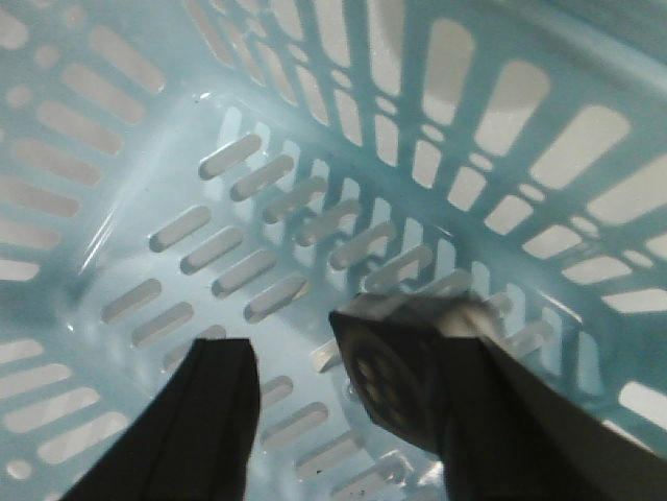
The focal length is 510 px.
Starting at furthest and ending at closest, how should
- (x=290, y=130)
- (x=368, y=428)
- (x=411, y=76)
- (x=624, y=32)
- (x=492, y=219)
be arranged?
(x=290, y=130) → (x=368, y=428) → (x=492, y=219) → (x=411, y=76) → (x=624, y=32)

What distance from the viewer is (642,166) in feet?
0.40

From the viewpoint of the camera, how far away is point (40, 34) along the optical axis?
0.20 m

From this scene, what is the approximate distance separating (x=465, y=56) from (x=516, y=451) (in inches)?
3.51

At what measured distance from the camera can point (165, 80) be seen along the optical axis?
0.26m

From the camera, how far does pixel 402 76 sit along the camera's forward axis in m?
0.15

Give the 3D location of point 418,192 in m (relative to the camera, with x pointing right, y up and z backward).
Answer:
(0.043, 0.022, -0.248)

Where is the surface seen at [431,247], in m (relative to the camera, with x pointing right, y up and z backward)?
(0.051, -0.005, -0.257)

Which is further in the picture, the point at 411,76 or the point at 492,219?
the point at 492,219

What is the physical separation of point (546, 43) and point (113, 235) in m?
0.24

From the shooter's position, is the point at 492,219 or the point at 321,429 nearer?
the point at 492,219

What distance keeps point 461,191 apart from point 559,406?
5.56 inches

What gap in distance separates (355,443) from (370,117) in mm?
155

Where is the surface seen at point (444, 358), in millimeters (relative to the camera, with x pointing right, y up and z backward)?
(23, -24, -104)

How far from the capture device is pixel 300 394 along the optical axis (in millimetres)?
258

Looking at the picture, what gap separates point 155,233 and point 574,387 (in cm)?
22.3

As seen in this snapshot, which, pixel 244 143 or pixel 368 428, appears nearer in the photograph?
pixel 368 428

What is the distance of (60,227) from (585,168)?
9.35 inches

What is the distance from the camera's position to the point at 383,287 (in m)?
0.26

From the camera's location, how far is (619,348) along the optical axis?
0.755ft

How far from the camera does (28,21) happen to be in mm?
189

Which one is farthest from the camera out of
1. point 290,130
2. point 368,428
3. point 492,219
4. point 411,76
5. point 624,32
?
point 290,130

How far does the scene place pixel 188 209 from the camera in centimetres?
27.8
